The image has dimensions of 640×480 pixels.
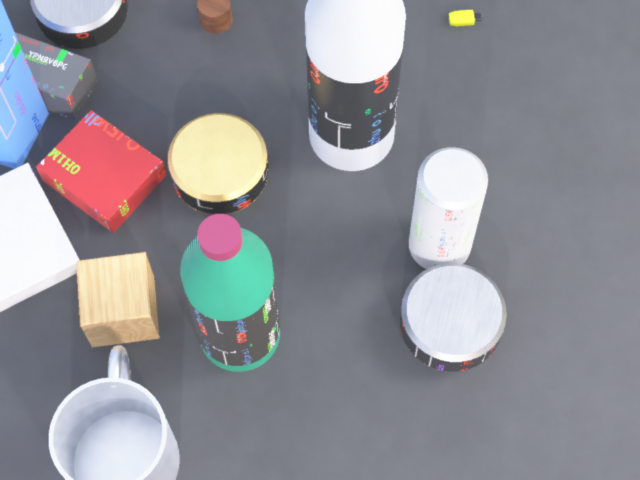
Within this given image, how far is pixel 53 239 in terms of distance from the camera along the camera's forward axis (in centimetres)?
105.2

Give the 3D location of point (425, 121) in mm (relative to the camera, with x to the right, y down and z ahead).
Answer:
(94, -106, 1117)

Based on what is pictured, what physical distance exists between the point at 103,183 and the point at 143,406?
20.2 cm

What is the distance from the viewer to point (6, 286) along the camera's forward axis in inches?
40.75

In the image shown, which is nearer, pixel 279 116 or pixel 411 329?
pixel 411 329

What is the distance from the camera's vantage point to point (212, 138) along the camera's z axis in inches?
42.23

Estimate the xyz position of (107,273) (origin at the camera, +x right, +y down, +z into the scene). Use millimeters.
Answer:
(-170, 27, 1001)

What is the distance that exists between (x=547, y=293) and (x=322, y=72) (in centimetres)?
27.2

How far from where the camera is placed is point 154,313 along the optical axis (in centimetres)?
102.0

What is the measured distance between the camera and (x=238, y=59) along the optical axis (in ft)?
3.756

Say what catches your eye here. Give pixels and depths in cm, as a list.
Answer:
- cube (117, 299): 99.2 cm

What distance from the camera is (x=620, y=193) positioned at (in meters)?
1.087

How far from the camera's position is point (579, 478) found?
98.8 centimetres

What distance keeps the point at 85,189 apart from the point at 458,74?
351 millimetres

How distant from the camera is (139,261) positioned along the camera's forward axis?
1.005 m

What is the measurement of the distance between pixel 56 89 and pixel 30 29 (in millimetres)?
102

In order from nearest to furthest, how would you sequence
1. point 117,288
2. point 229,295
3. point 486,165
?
point 229,295
point 117,288
point 486,165
